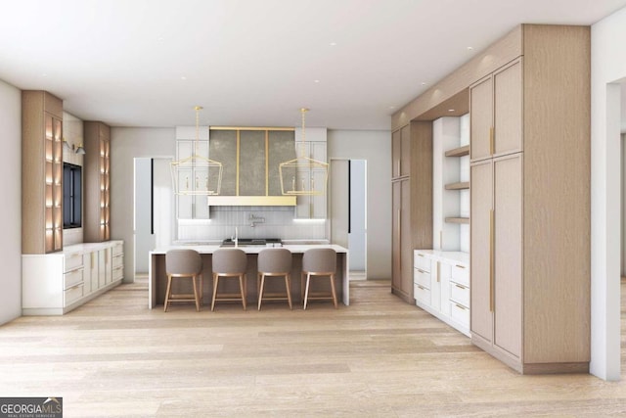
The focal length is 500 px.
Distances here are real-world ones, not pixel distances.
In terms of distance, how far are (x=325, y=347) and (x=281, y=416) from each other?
1597mm

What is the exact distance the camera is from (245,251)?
21.7ft

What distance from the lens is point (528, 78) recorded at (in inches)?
153

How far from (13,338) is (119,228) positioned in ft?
12.8

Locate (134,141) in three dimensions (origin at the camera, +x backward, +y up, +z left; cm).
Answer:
(-879, 119, 313)

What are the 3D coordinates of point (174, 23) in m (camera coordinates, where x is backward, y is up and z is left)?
(-3.90, 1.44, 1.08)

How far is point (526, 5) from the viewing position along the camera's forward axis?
3.55 meters

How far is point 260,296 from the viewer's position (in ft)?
21.1

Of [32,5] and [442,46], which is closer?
[32,5]

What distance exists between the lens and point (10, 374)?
152 inches

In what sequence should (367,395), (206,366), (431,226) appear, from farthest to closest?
(431,226)
(206,366)
(367,395)

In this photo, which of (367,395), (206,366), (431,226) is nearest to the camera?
(367,395)

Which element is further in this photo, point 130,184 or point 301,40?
point 130,184

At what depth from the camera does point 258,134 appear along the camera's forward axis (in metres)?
8.64

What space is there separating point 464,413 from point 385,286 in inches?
206

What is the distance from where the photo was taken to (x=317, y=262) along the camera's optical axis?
6371 mm

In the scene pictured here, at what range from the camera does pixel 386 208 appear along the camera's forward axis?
30.4ft

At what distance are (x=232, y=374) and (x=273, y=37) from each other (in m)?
2.76

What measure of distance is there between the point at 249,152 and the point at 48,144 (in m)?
3.24

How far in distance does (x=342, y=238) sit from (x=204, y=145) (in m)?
2.95

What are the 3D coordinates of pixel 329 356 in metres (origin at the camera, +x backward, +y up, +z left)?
(-4.36, -1.29, -0.14)

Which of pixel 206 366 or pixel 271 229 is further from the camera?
pixel 271 229

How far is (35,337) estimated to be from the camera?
502 centimetres
